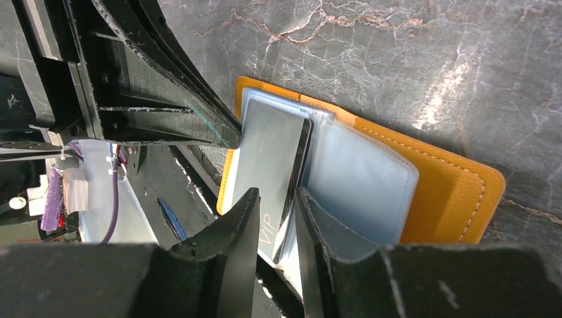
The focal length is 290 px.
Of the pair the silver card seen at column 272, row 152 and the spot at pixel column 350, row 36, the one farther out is the silver card seen at column 272, row 152.
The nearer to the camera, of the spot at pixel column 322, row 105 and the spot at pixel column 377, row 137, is the spot at pixel column 377, row 137.
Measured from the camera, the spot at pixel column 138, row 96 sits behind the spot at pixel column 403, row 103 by 4.8 cm.
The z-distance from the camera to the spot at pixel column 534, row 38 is 8.6 cm.
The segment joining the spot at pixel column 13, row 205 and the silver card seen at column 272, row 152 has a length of 135.1 cm.
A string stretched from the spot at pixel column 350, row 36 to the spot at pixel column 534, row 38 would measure 6.7 cm.
